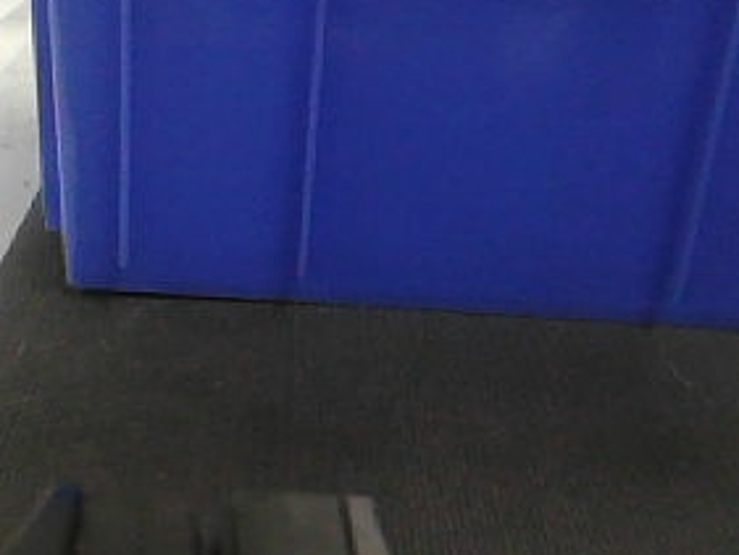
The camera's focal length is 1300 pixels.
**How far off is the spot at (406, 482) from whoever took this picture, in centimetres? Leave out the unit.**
39.1

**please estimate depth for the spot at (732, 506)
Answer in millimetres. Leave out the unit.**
399

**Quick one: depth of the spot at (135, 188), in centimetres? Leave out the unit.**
47.2

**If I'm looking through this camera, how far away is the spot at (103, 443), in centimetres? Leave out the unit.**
39.5

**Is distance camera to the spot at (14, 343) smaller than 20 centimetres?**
no

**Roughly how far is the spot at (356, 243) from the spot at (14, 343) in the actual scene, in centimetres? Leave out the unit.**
13.1

